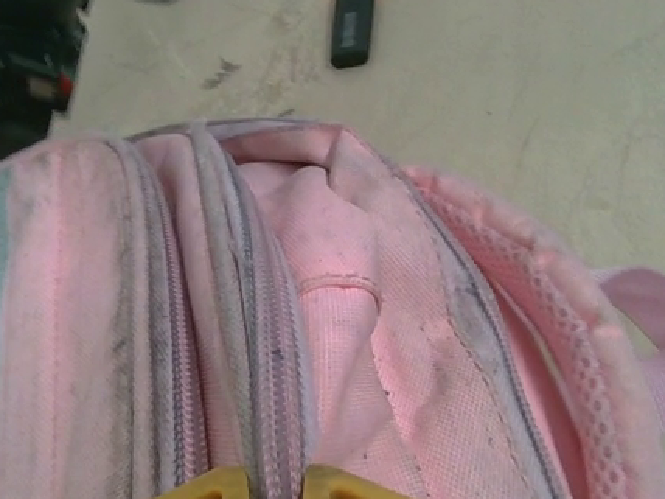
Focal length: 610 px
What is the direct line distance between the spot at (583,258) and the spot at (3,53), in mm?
239

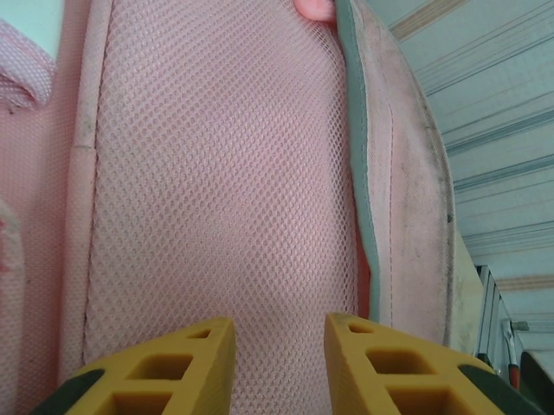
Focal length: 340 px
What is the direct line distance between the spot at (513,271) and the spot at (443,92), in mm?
371

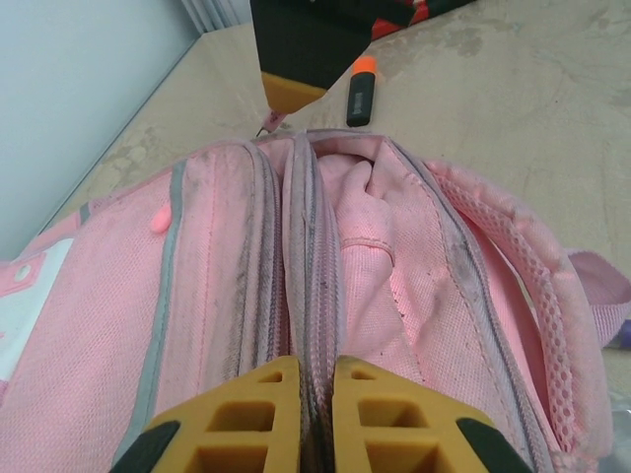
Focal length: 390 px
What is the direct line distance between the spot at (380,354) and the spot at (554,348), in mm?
54

